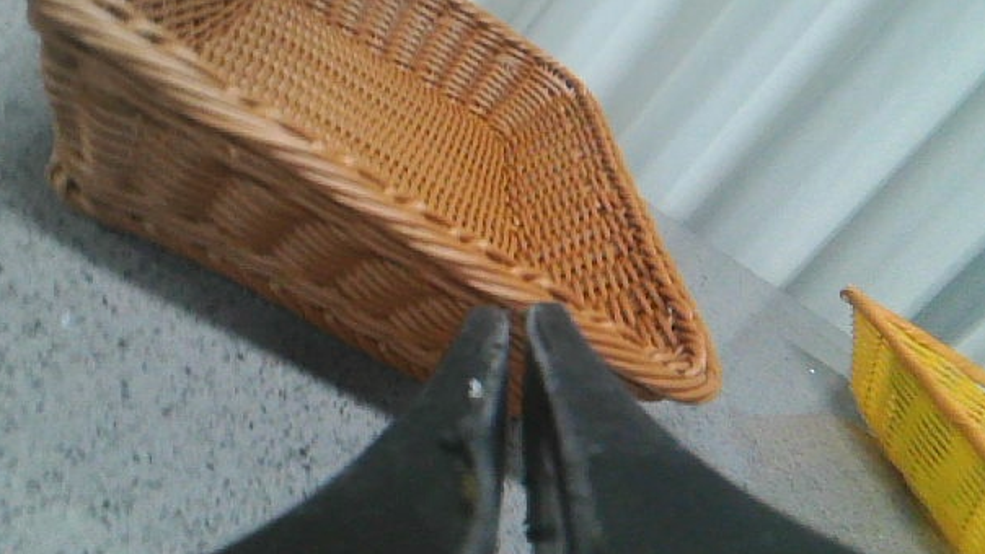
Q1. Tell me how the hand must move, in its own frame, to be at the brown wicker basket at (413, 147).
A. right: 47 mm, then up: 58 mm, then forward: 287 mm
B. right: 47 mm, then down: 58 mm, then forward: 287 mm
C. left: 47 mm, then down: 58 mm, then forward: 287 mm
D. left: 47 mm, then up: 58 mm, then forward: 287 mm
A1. C.

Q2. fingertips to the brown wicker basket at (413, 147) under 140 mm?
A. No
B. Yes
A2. A.

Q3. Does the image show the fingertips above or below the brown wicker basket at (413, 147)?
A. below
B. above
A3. A.

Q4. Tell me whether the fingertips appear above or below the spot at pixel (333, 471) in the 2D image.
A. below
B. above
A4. B.

